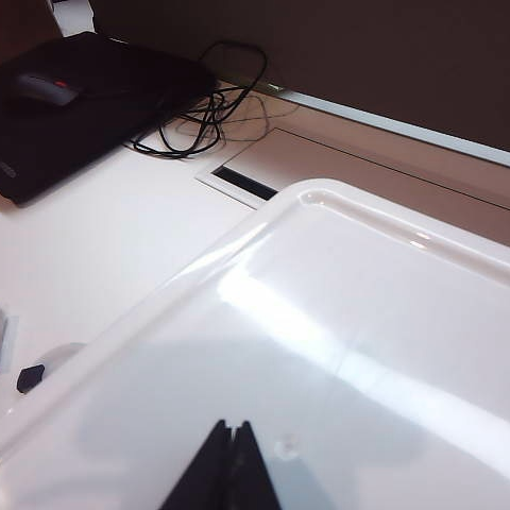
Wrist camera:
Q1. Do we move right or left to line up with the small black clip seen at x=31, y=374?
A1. Left.

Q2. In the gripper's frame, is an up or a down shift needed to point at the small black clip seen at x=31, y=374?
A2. Down.

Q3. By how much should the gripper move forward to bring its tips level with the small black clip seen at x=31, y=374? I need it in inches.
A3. 6.4 in.

